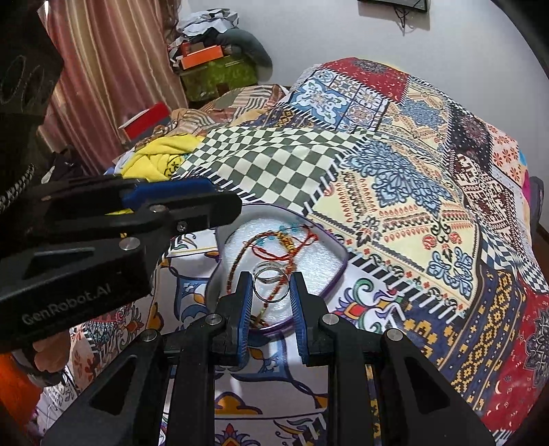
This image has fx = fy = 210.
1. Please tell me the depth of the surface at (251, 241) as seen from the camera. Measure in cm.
~16.2 cm
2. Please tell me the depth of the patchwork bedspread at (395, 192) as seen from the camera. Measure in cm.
~16.8 cm
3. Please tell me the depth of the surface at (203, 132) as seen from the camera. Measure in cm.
~68.2 cm
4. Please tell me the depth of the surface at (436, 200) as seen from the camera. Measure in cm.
~15.7 cm
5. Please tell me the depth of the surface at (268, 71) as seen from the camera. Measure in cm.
~133.9 cm
